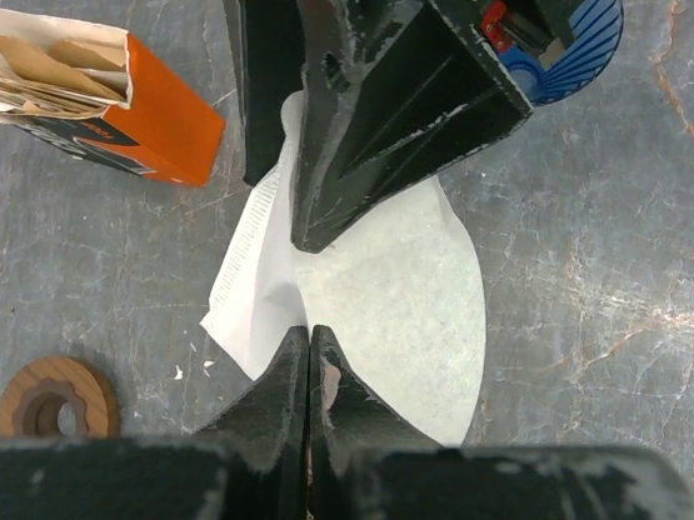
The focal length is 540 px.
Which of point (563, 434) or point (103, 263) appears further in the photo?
point (103, 263)

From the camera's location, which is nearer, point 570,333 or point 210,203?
point 570,333

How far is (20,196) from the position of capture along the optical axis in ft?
1.482

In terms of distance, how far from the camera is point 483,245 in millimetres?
364

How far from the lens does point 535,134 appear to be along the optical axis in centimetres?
37.0

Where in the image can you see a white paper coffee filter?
(390,295)

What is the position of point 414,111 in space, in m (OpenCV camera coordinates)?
(0.018, -0.041, 0.150)

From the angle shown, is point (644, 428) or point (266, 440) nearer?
point (266, 440)

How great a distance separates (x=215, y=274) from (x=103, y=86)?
14.8 centimetres

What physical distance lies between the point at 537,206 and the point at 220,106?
0.813ft

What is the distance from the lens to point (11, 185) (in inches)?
17.95

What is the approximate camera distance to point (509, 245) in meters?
0.361

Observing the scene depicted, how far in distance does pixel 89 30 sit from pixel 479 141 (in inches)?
10.13

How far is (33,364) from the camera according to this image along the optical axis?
392 mm

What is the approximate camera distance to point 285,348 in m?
0.122

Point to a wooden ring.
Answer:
(56, 399)

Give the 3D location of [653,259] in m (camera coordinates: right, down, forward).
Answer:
(0.188, 0.000, 0.342)

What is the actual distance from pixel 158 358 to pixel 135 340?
2.4 cm

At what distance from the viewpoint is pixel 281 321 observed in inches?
7.25
